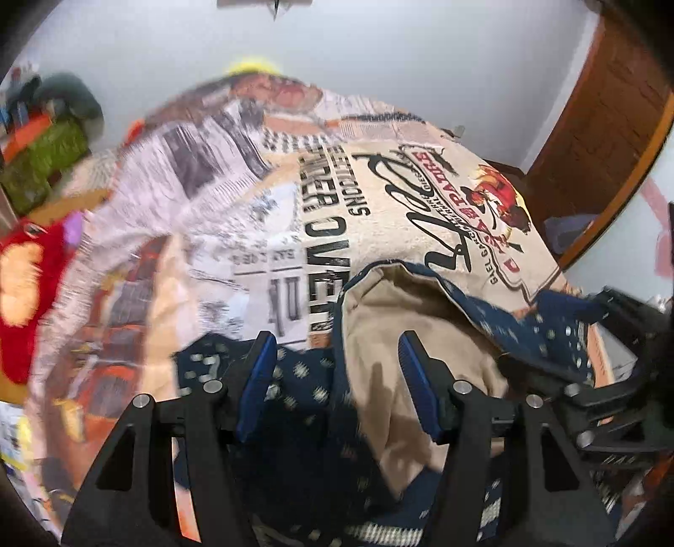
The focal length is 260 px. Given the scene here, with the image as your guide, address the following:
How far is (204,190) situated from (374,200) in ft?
0.811

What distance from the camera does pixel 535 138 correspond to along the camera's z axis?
4.759 ft

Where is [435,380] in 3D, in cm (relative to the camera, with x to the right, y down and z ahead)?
(3.5, 3.8, 8.1)

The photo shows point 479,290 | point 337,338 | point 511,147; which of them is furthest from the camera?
point 511,147

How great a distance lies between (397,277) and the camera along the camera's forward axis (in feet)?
0.580

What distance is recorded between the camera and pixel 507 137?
1461 mm

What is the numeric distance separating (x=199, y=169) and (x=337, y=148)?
0.219 meters

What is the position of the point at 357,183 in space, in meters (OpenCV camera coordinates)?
(0.025, -0.107, 0.305)

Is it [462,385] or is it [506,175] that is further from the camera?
[506,175]

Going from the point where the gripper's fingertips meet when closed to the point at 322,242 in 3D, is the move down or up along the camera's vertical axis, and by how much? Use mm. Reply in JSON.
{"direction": "up", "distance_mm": 62}

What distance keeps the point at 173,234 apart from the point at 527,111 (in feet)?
7.153

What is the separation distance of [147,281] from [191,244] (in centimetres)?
7.0

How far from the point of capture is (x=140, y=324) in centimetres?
20.8

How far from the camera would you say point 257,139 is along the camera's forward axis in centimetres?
38.2

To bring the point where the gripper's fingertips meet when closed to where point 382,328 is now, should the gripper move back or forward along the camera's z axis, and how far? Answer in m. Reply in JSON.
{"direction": "forward", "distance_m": 0.042}

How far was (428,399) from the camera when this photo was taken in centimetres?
7.6

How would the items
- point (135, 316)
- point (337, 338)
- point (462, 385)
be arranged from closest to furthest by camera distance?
1. point (462, 385)
2. point (337, 338)
3. point (135, 316)

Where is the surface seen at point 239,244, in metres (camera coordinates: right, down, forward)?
(-0.097, -0.026, 0.244)

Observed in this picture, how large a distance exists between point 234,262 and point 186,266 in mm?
58

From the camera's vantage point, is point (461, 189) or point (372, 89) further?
point (372, 89)

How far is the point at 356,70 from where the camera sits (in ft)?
3.301

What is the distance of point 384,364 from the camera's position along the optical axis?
0.157m

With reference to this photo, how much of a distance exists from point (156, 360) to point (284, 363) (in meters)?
0.143

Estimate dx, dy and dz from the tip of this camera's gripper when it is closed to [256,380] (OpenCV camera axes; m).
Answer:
(-0.029, 0.005, -0.046)

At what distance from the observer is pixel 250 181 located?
0.360 meters

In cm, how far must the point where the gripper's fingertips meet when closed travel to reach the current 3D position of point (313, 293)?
12.1

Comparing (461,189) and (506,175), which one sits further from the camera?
(506,175)
